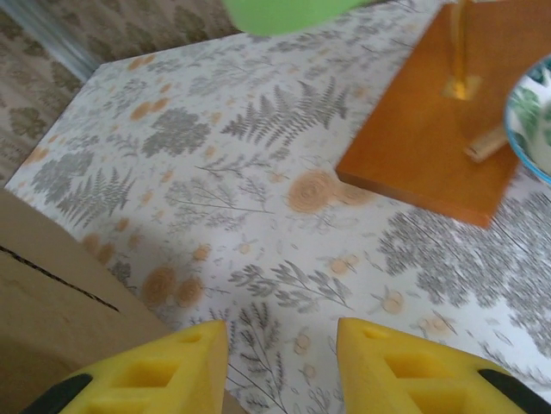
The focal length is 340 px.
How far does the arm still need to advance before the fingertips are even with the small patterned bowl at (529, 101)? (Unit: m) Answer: Looks like 0.143 m.
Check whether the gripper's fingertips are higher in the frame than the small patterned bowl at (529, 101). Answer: No.
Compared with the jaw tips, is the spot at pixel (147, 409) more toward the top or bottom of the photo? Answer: The spot at pixel (147, 409) is nearer the bottom of the photo than the jaw tips.
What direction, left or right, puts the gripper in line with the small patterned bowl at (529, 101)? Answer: For the small patterned bowl at (529, 101), it's right.
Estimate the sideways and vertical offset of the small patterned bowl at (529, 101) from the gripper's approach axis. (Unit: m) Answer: Move 0.155 m right and 0.044 m up.
